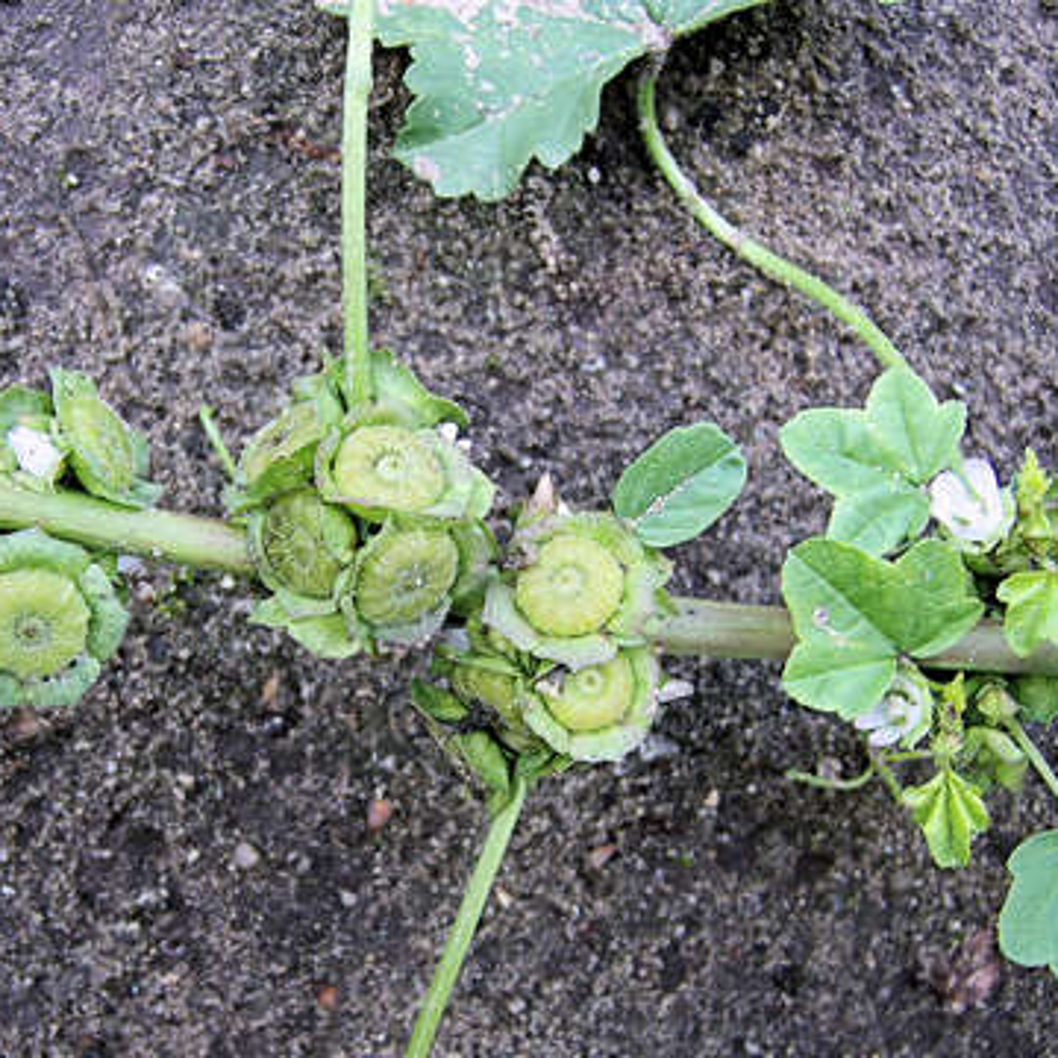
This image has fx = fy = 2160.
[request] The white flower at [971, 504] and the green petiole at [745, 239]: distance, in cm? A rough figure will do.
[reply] about 4 centimetres
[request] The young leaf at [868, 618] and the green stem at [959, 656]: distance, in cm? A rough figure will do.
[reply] about 1 centimetre
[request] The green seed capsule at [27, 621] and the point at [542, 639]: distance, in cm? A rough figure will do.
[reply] about 3 centimetres
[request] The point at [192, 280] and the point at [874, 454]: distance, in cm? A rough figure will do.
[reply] about 6 centimetres
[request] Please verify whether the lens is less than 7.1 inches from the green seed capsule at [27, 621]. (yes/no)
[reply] yes
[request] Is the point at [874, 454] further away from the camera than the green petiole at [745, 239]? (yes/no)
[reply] no
